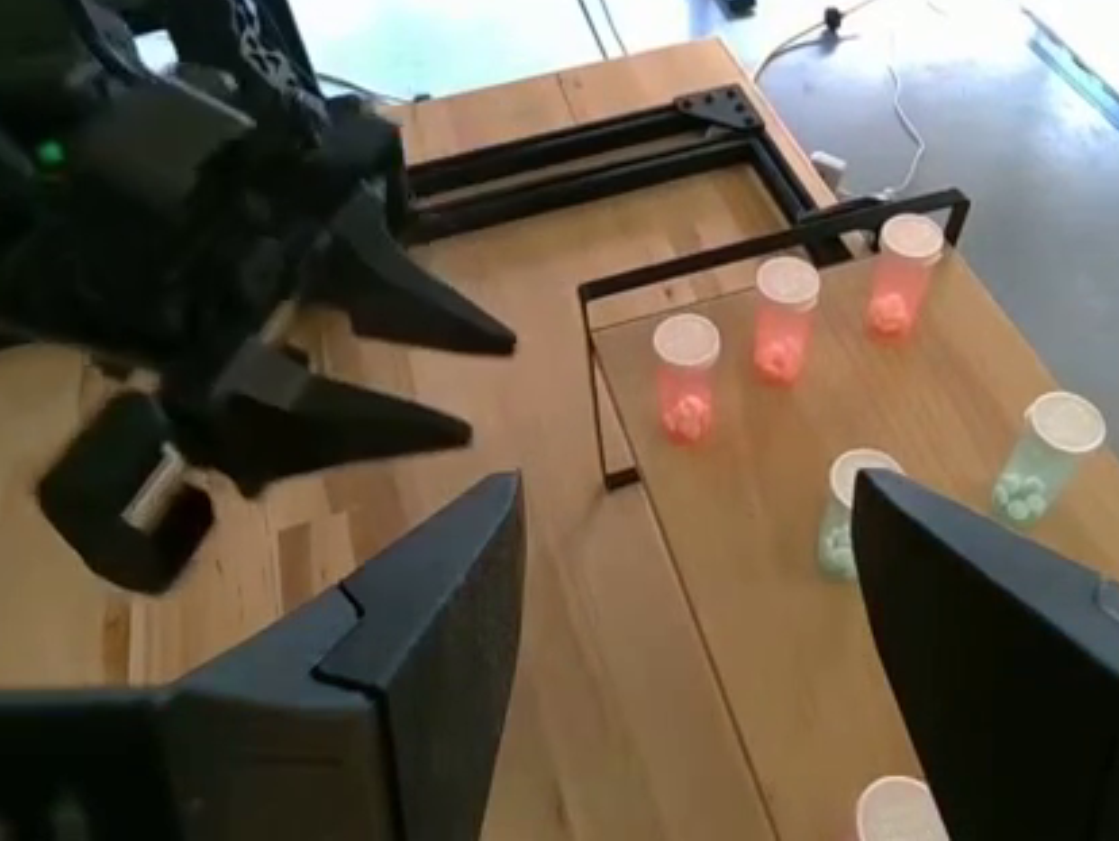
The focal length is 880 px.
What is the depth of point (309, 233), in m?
0.300
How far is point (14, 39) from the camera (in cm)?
24.6
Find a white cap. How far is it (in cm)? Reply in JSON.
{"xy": [690, 342], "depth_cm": 37.4}
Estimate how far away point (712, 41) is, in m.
0.849
